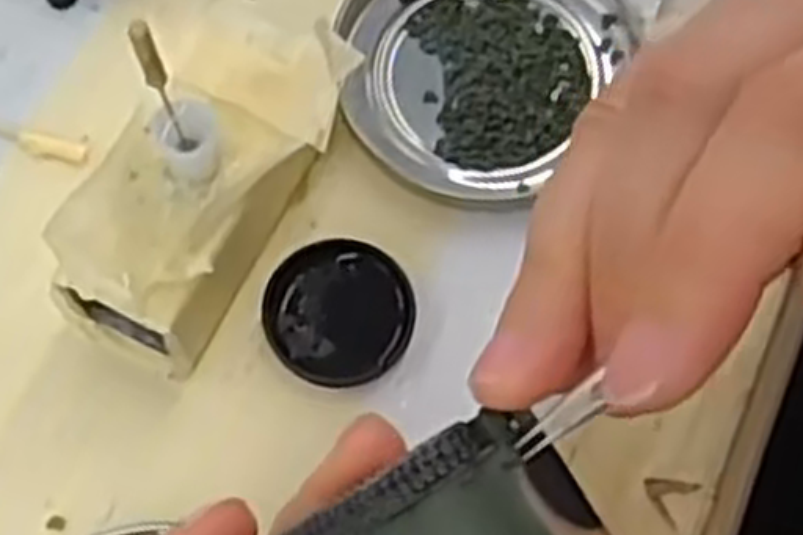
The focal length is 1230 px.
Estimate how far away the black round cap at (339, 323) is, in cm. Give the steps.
Opposite edges: (260, 314), (416, 314)
Real size ~ 3.7 cm
Size in the image = 416 - 260 = 156 px
Distance = focal length * real size / size in the image = 1230 * 3.7 / 156 = 29.2 cm
